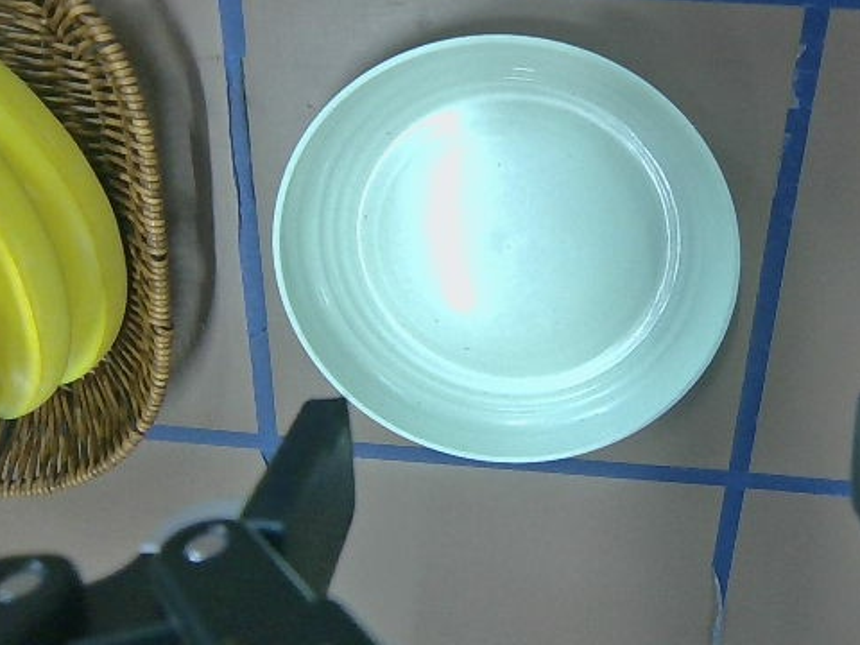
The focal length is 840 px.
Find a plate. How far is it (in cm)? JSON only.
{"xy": [504, 228], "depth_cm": 36.6}
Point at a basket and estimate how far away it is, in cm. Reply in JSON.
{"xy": [18, 4], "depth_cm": 33.9}
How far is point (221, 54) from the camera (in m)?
0.352
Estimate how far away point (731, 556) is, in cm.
43.5
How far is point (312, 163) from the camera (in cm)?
34.6
